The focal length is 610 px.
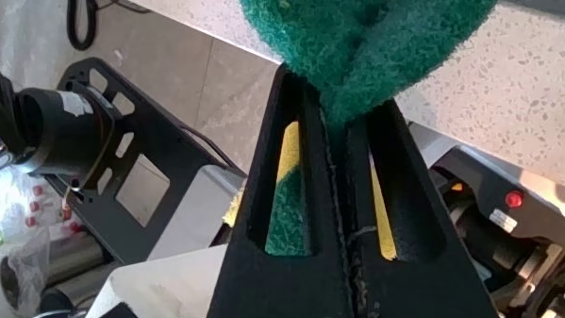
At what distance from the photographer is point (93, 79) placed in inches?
26.63

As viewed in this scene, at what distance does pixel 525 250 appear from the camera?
1.108m

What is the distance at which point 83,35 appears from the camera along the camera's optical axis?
205.0cm

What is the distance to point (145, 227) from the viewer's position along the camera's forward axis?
0.622 metres

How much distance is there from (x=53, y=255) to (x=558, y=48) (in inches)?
73.62

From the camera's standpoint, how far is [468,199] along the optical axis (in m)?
1.132

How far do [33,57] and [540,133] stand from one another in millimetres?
2177

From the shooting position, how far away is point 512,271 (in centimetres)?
110.8

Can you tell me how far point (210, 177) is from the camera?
584 mm

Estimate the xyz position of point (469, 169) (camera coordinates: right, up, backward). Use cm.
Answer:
(33.1, -1.6, -110.3)

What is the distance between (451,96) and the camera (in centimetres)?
43.3

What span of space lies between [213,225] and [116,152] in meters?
0.150

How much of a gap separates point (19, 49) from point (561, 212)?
6.580 feet

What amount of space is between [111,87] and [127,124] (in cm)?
5.3

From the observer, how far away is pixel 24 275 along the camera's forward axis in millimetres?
1971

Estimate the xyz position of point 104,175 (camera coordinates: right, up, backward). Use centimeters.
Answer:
(-19.1, -1.7, -65.6)

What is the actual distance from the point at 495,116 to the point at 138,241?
0.374 metres

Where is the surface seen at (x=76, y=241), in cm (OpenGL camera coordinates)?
(-68.3, -26.8, -204.6)
